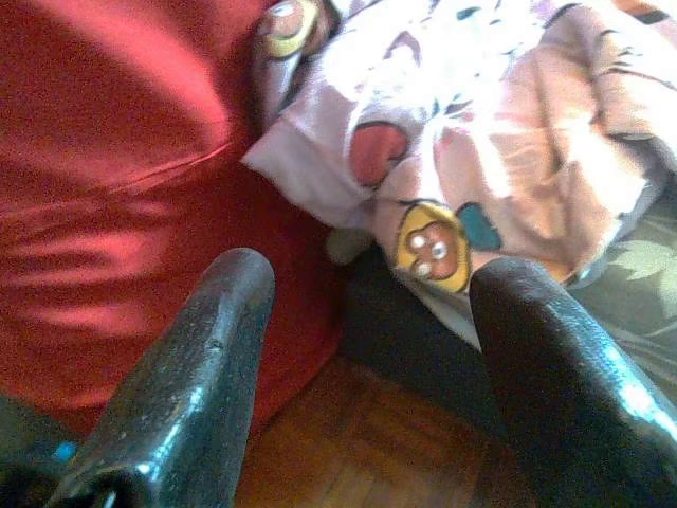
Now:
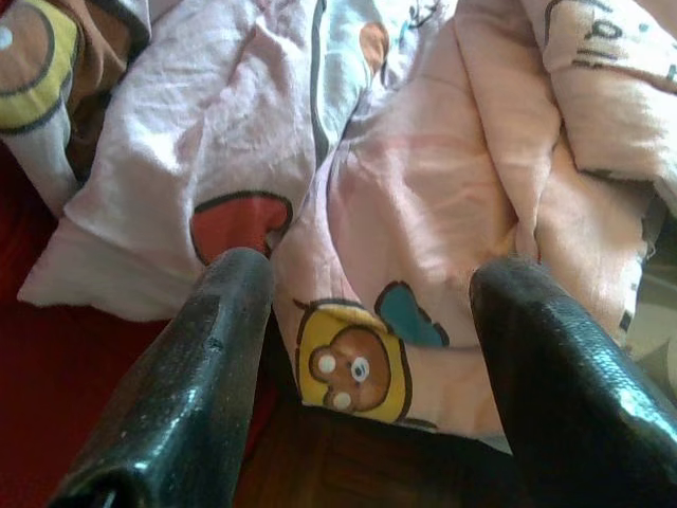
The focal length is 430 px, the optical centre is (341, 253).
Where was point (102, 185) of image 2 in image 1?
[308, 100]
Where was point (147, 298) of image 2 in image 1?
[307, 184]
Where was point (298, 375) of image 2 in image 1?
[396, 248]
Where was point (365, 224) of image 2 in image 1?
[455, 161]
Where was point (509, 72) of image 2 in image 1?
[567, 77]
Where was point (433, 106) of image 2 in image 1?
[512, 97]
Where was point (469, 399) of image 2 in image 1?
hidden
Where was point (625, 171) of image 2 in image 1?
[634, 133]
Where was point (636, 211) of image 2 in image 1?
[640, 160]
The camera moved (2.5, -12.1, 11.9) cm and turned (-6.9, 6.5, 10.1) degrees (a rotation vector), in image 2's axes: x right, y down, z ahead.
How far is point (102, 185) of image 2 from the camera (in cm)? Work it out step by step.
Match in image 1: (308, 100)
Lens distortion: small
Without the rotation = (308, 100) rotated by (6.9, -6.5, -10.1) degrees = (222, 49)
Parallax in y = 49 - 185 = -136 px
Pixels from centre = 49 - 253 = -204 px
Depth = (focal length × move down - pixels from centre × move ahead) / parallax = (430 × (-12.1) - (-204) × 11.9) / (-136) = (-5203 - (-2427.6)) / (-136) = -2775.4 / (-136) = 20.4 cm
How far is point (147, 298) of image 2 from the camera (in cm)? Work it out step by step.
Match in image 1: (307, 184)
Lens distortion: small
Without the rotation = (307, 184) rotated by (6.9, -6.5, -10.1) degrees = (239, 140)
Parallax in y = 140 - 298 = -158 px
Pixels from centre = 140 - 253 = -113 px
Depth = (focal length × move down - pixels from centre × move ahead) / parallax = (430 × (-12.1) - (-113) × 11.9) / (-158) = (-5203 - (-1344.7)) / (-158) = -3858.3 / (-158) = 24.4 cm
